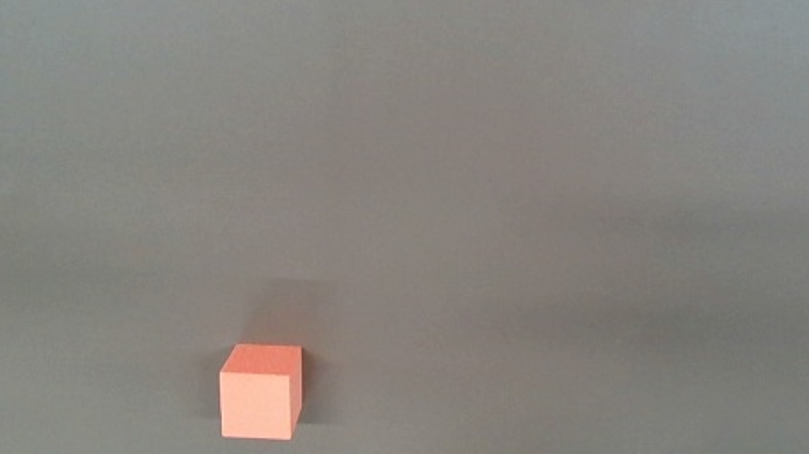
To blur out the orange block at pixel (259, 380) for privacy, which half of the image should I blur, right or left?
Left.

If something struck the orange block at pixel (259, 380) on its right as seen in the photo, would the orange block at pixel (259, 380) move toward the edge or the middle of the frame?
The edge.

